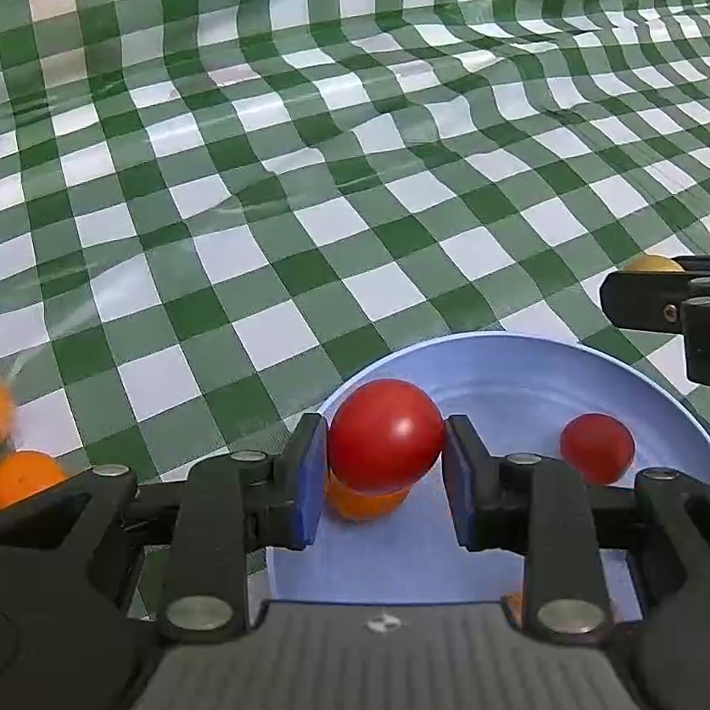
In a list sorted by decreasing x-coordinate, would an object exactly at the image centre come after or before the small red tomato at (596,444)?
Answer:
after
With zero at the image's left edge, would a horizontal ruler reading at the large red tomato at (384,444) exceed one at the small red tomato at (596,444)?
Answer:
no
